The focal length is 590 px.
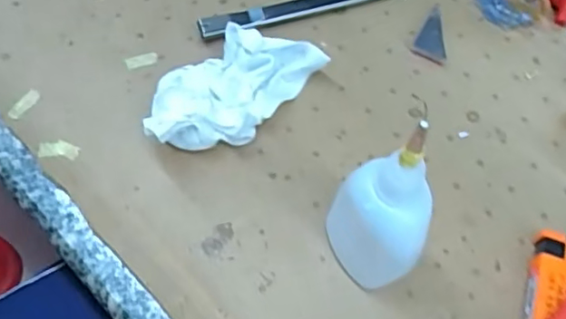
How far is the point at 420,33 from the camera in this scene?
337 millimetres

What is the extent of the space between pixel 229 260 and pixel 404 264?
0.260 ft

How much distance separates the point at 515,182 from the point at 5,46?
28.4cm

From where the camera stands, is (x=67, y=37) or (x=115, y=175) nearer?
(x=115, y=175)

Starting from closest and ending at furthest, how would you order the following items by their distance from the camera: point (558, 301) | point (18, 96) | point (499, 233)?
point (558, 301) < point (499, 233) < point (18, 96)

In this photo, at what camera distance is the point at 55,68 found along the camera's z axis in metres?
0.320

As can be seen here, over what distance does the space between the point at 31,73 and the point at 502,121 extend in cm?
25.6

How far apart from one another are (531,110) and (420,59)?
0.066 metres

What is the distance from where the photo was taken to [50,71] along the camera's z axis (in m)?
0.320

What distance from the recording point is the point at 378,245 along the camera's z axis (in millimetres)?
233

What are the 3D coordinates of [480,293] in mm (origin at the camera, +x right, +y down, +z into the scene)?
(90, 61, 269)

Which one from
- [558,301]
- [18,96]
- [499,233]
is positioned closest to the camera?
[558,301]

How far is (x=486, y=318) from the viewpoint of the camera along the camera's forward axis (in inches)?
10.33

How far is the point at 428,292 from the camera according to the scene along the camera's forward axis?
0.267 metres

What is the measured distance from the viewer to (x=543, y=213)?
29.3 centimetres

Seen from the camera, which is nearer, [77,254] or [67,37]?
[77,254]

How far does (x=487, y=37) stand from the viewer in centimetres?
34.7

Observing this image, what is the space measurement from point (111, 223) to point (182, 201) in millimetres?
35

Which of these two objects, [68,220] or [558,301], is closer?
[558,301]

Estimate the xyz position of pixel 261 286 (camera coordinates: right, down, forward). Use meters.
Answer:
(-0.010, 0.057, 0.265)

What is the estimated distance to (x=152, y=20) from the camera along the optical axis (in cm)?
34.0

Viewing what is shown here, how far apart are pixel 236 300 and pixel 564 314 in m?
0.140

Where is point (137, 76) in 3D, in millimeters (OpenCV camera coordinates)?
(-79, -45, 319)
